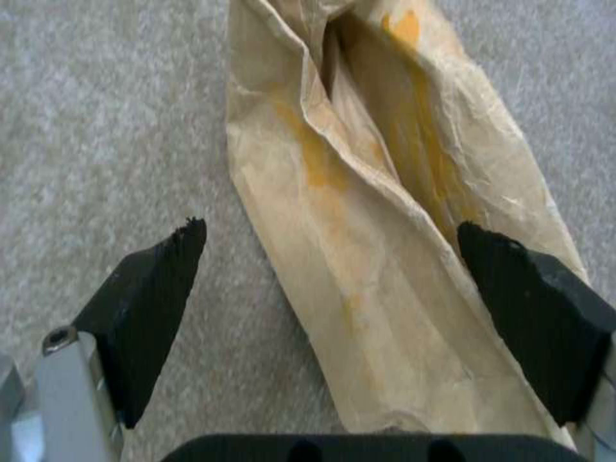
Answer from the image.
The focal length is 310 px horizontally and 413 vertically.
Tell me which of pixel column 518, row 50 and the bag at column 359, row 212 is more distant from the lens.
Pixel column 518, row 50.
